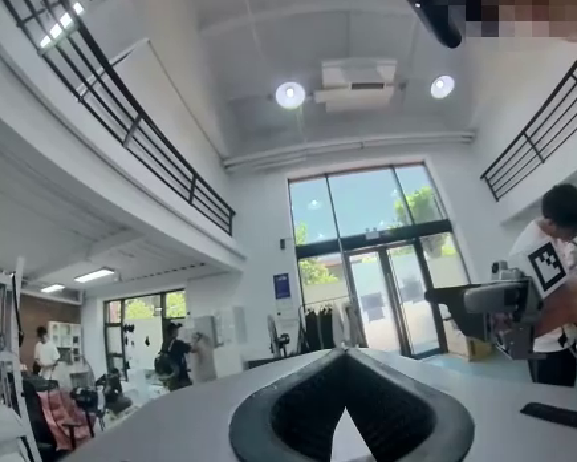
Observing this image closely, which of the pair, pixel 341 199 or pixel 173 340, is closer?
pixel 173 340

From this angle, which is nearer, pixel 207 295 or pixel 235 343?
pixel 235 343

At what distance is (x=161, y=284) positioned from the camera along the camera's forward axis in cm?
471.1

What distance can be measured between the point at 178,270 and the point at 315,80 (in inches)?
209.44

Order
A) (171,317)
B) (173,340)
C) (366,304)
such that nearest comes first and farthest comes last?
(173,340)
(366,304)
(171,317)

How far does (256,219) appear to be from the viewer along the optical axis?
15.602 feet

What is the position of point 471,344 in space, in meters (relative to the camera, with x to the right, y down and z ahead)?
(2.993, 1.921, 2.154)

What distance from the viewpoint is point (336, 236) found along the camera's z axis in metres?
4.421

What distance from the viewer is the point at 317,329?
3323mm

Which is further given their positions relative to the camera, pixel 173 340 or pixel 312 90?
pixel 312 90

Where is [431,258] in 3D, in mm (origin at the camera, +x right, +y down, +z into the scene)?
(3182, 577, 3726)

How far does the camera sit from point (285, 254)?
4.271 metres

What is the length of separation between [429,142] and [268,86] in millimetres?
4302

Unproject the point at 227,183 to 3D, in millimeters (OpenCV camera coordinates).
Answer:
(-1542, -1178, 5122)

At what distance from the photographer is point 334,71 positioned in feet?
11.022

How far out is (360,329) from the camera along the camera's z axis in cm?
315.8

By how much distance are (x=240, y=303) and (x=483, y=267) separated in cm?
536.8

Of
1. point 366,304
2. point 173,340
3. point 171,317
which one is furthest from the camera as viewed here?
point 171,317

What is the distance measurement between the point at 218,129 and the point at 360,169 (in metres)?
3.529

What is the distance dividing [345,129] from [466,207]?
3.655 metres

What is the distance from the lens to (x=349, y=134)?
4.724 meters

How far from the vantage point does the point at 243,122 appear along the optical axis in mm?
5089

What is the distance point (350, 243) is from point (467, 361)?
332.7 centimetres
